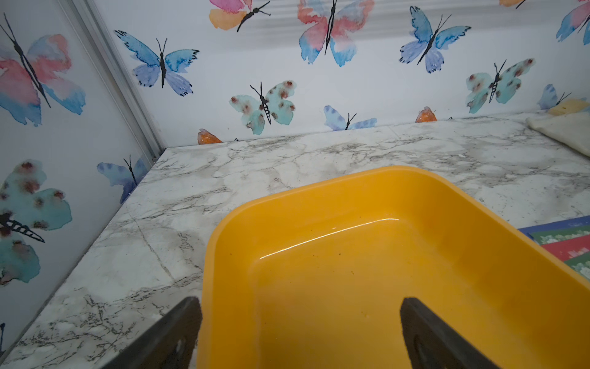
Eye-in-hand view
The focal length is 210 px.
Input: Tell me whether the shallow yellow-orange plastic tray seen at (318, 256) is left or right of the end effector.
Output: Confirmed: right.
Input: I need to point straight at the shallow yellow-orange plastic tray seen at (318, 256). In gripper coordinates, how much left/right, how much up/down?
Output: You'd move 0.9 inches right and 3.2 inches down.
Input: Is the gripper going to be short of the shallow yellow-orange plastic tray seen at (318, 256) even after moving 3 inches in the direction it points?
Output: yep
